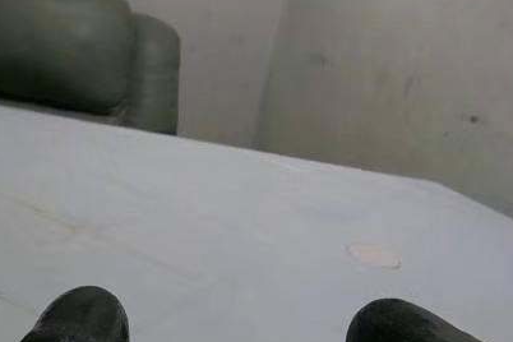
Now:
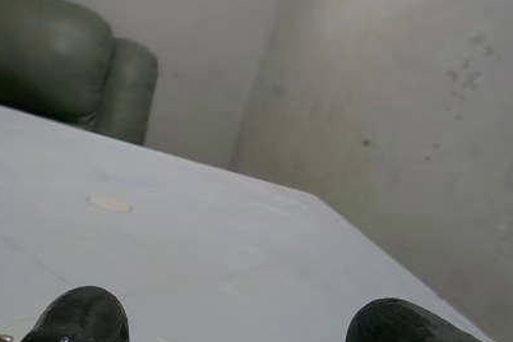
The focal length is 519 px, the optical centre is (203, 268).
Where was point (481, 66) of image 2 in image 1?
out of view
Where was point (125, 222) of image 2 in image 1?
[398, 282]
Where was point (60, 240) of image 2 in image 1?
hidden
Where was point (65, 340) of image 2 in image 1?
on the gripper
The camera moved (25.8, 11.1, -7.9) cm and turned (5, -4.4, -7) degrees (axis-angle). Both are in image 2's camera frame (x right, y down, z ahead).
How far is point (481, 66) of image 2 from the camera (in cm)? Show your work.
In image 1: out of view, so can't triangulate
Depth by eye ≈ 81.6 cm
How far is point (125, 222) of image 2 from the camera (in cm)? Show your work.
In image 1: (398, 282)
Lens distortion: small
With the camera's turn undone = (398, 282) rotated by (-5, 4.4, 7) degrees = (441, 356)
Shift in x = 441 - 125 = 316 px
Pixels from centre = 441 - 203 = 238 px
Depth = (focal length · move right - pixels from centre · move ahead) / shift = (519 · 25.8 - 238 · (-7.9)) / 316 = (13390.2 - (-1880.2)) / 316 = 15270.4 / 316 = 48.3 cm
